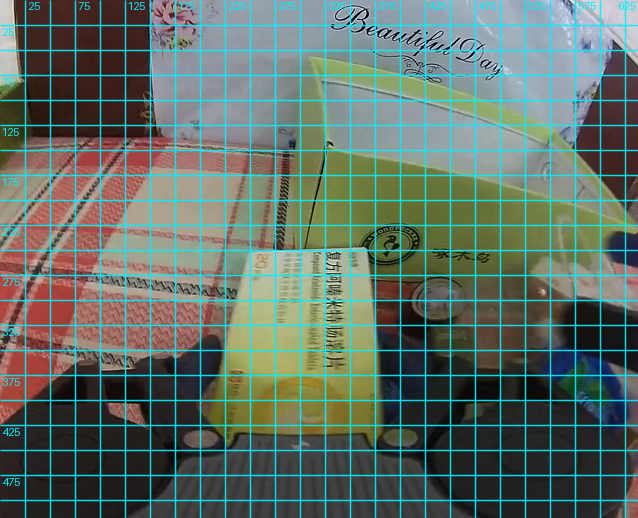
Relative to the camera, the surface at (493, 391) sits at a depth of 8 cm.
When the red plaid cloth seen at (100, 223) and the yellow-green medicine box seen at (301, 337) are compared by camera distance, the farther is the red plaid cloth.
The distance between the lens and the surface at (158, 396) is 7 cm.
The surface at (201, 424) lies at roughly 6 cm from the camera.
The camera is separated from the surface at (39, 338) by 14 cm.
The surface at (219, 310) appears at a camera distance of 18 cm.
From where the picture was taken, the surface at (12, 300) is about 14 cm away.
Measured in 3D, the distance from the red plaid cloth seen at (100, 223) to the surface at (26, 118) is 22 cm.
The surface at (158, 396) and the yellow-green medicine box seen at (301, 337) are 7 cm apart.
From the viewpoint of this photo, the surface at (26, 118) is 24 cm away.
